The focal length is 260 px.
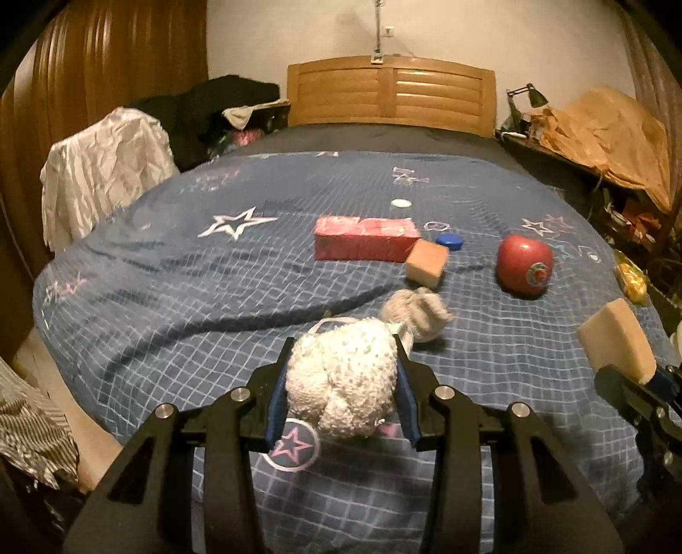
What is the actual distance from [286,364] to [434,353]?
0.536ft

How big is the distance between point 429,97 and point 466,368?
183.1 cm

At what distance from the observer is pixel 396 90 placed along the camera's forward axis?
4.628 ft

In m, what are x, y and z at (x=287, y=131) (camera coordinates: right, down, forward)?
(-0.376, -0.999, 1.504)

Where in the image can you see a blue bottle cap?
(450,241)

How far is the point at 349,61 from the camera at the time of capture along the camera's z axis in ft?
4.474

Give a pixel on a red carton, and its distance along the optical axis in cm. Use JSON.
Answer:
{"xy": [365, 239], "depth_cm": 31.4}

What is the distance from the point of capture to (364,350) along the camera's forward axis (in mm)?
93

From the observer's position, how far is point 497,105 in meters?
1.285

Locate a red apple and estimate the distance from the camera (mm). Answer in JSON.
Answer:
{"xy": [524, 264], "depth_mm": 246}

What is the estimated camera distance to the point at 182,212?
1.671 ft

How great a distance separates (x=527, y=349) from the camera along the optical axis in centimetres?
20.4

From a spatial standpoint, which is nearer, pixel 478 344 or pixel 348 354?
pixel 348 354

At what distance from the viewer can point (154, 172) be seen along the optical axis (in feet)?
3.210

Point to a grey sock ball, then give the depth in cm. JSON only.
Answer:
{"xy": [416, 313], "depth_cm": 21.2}

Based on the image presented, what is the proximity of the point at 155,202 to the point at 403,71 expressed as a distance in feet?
5.559

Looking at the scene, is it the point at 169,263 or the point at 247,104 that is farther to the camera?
the point at 247,104

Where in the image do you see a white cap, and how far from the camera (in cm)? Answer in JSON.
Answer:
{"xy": [401, 203], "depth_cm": 47.8}

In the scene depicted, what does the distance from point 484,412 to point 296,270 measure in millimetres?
272

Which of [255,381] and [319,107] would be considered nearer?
[255,381]

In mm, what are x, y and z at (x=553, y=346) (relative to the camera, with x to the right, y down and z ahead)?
(216, 67, 200)

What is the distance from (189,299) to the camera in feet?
0.897
